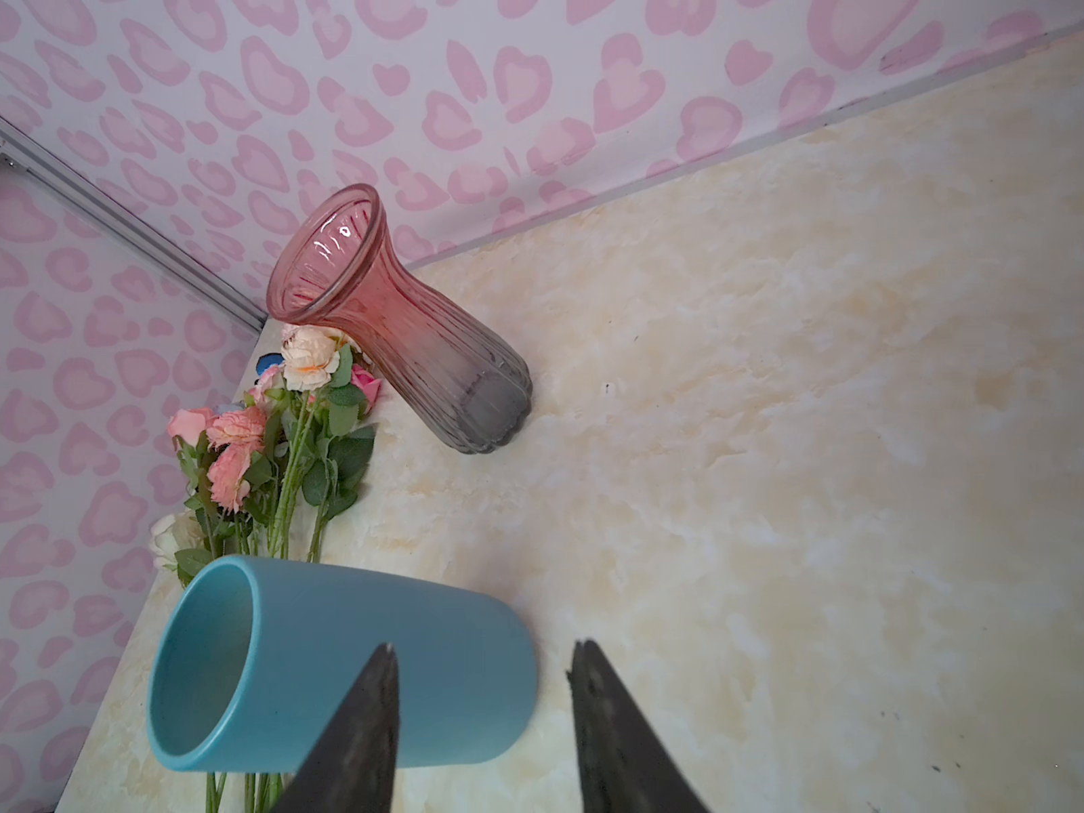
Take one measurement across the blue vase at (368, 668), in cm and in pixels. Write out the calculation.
Actual size ≈ 21.6 cm
Endpoints: (155, 661), (537, 674)
Apparent size = √((537 - 155)² + (674 - 661)²) = 382 px
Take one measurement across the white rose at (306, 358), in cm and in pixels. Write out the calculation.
Actual size ≈ 5.9 cm
Endpoints: (284, 358), (339, 358)
Apparent size = 339 - 284 = 55 px
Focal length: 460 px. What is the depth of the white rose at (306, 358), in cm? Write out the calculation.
Depth = focal length · actual size / apparent size = 460 · 5.9 / 55 = 49.3 cm
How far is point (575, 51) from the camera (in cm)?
40.6
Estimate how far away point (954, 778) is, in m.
0.203
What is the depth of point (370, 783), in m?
0.072
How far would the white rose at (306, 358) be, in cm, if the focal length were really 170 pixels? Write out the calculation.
Depth = focal length · actual size / apparent size = 170 · 5.9 / 55 = 18.2 cm
